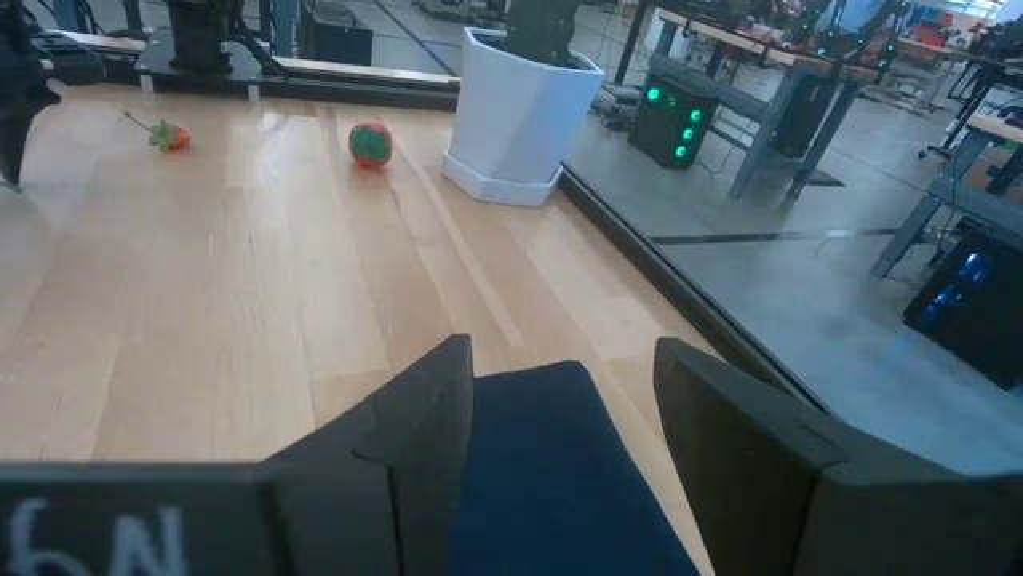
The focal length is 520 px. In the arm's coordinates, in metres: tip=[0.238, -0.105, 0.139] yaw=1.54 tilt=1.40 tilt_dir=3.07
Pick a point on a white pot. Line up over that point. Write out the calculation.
White pot: at (523, 98)
Where the gripper would land: below the image
Gap right in the image ≈ 0.007 m
Gap up in the image ≈ 0.400 m
Image right, in the arm's axes = (cos(yaw), sin(yaw)) = (cos(1.54), sin(1.54)) = (0.031, 1.000)
Image up, in the arm's axes = (-sin(yaw), cos(yaw)) = (-1.000, 0.031)
Move = gap right × image right + gap up × image up = 0.007 × (0.031, 1.000) + 0.400 × (-1.000, 0.031) = (-0.400, 0.019) m
Target = tip + move = (0.238, -0.105) + (-0.400, 0.019) = (-0.162, -0.086) m
Length of the move = √((-0.400)² + 0.019²) = 0.400 m
Lined up before the move (within 0.02 m)? 0.400 ≥ 0.02, so no
